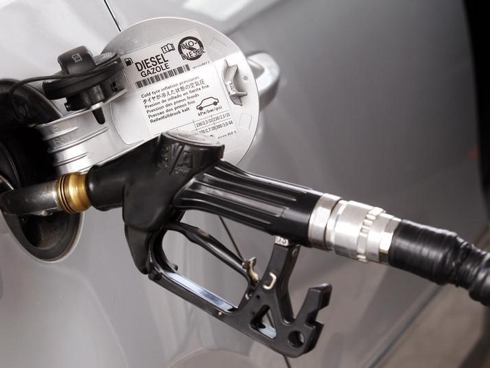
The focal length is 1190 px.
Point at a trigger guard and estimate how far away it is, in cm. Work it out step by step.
Position in the image: (254, 297)
Endpoints: (149, 248), (321, 329)
Size in pixels = √((321 − 149)² + (329 − 248)²) = 190 px
Physical size ≈ 15.5 cm
Depth = focal length × physical size ÷ size in pixels = 1190 × 15.5 ÷ 190 = 97.1 cm
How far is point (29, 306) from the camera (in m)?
1.064
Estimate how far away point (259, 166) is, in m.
1.315
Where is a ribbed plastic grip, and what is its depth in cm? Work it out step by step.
Position in the image: (250, 201)
Endpoints: (185, 184), (310, 215)
Size in pixels = √((310 − 185)² + (215 − 184)²) = 129 px
Physical size ≈ 10.2 cm
Depth = focal length × physical size ÷ size in pixels = 1190 × 10.2 ÷ 129 = 94.1 cm
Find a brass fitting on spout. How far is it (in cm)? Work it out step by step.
Position in the image: (72, 192)
Endpoints: (69, 172), (76, 212)
Size in pixels = √((76 − 69)² + (212 − 172)²) = 41 px
Physical size ≈ 3.5 cm
Depth = focal length × physical size ÷ size in pixels = 1190 × 3.5 ÷ 41 = 101.6 cm
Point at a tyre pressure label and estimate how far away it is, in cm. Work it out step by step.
Position in the image: (180, 88)
Endpoints: (141, 47), (227, 136)
Size in pixels = √((227 − 141)² + (136 − 47)²) = 124 px
Physical size ≈ 11.0 cm
Depth = focal length × physical size ÷ size in pixels = 1190 × 11.0 ÷ 124 = 105.6 cm
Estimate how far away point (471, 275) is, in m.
0.865
